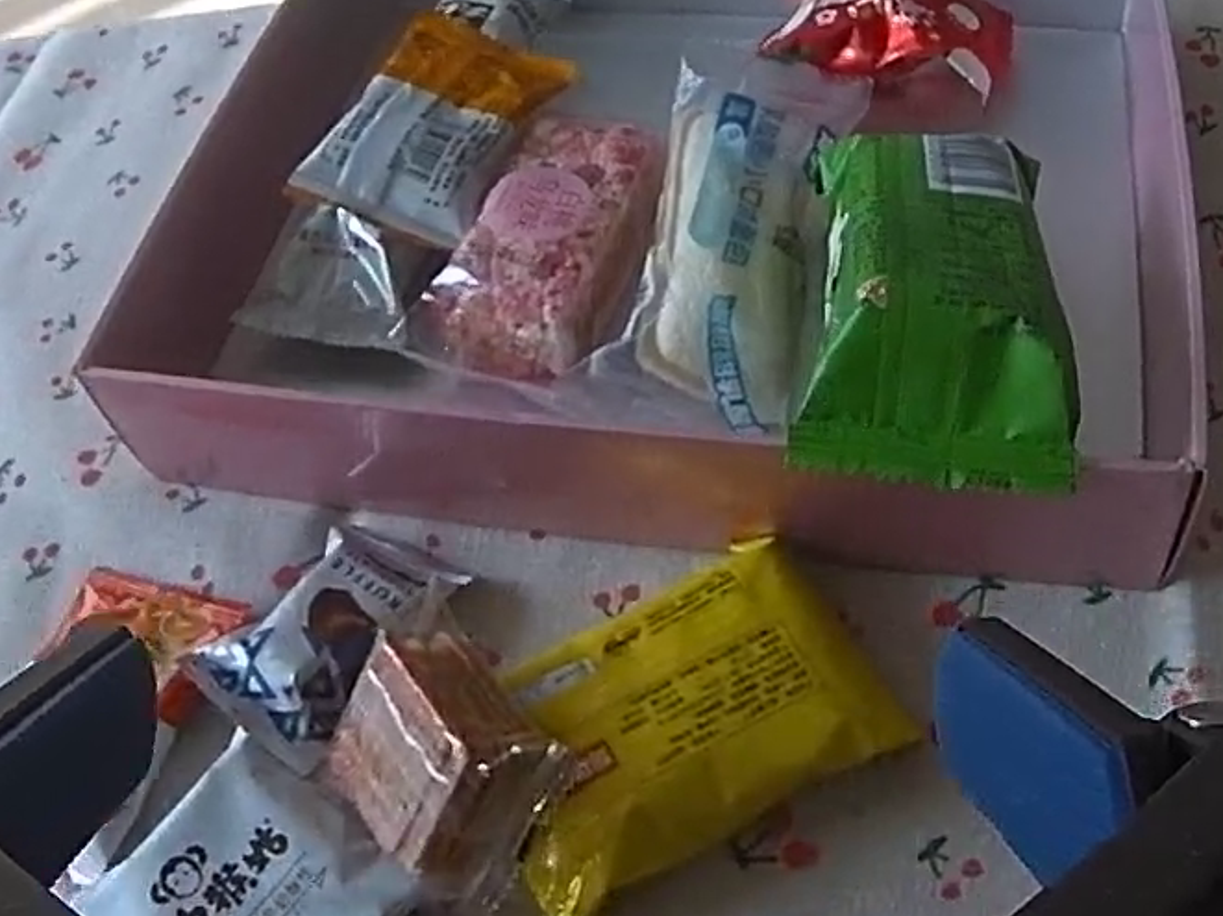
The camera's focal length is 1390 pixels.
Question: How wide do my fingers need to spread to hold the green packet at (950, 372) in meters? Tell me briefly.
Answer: I'd say 0.047 meters.

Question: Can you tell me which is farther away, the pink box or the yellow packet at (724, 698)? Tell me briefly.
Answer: I think the pink box.

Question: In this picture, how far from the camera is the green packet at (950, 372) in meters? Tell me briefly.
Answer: It's about 0.253 meters away.

